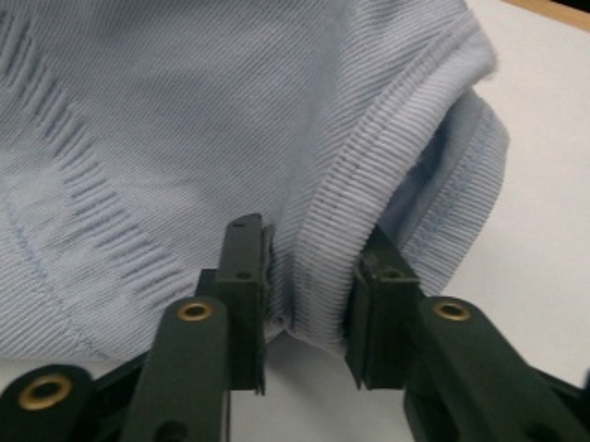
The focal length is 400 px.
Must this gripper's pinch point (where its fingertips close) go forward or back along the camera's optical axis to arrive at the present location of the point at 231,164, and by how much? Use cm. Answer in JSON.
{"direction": "forward", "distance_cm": 3.4}

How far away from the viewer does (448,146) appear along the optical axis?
10.0 cm

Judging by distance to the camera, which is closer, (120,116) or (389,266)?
(389,266)

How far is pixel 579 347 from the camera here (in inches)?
5.67

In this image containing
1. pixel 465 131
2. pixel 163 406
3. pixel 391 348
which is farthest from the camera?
pixel 465 131

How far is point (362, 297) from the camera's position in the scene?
0.08 m

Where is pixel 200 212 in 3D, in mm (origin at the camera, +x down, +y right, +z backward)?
(-3, -35, -143)

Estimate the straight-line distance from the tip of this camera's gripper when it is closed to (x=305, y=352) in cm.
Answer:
4.3

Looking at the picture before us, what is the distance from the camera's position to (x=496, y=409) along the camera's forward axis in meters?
0.05

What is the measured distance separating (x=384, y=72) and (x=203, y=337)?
0.220 ft

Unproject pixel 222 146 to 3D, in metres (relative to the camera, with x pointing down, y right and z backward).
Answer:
(-0.028, -0.027, -0.148)

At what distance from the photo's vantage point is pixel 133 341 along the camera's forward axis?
0.11m

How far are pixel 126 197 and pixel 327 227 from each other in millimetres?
93

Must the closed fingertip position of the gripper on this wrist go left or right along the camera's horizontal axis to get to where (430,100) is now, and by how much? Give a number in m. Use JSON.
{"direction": "right", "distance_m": 0.028}

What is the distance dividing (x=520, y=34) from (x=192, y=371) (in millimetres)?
342

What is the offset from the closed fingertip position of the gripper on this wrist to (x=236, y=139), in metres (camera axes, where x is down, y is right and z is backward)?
(-0.037, -0.022, -0.033)

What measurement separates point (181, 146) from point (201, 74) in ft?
0.09

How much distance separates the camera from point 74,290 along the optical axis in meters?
0.12

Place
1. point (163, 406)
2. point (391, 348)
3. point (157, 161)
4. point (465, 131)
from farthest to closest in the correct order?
1. point (157, 161)
2. point (465, 131)
3. point (391, 348)
4. point (163, 406)

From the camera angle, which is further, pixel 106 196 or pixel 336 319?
pixel 106 196

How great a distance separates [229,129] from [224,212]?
31mm

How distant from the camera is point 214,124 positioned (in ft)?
0.49

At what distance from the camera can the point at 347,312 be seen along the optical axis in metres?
0.09

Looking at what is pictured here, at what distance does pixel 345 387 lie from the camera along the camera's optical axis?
0.421 ft

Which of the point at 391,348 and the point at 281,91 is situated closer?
the point at 391,348

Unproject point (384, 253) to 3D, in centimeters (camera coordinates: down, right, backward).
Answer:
(0.7, 1.8, -8.5)

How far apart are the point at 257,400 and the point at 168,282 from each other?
46 mm
